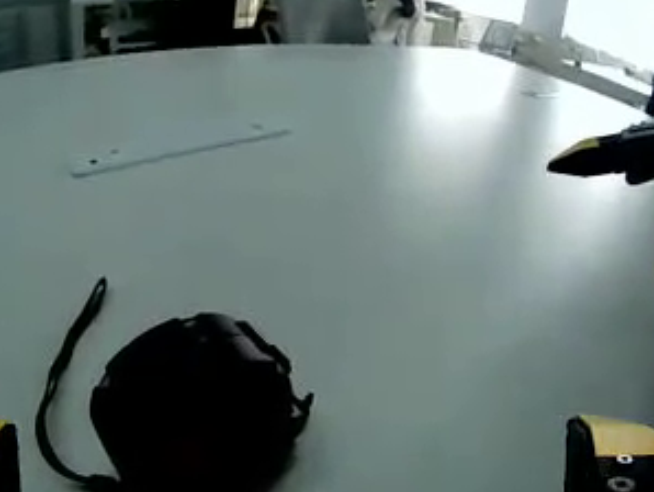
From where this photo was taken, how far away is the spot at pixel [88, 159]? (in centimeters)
Approx. 45.9 centimeters.
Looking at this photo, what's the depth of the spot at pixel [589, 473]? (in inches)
Approx. 3.1 inches.
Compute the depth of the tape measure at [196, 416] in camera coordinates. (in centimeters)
Approx. 16.2 centimeters.
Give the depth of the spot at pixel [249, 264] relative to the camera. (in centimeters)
Approx. 35.3 centimeters.
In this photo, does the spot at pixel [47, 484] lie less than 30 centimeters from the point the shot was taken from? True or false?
True.
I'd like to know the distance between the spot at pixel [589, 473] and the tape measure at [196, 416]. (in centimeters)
Approx. 13.3 centimeters.
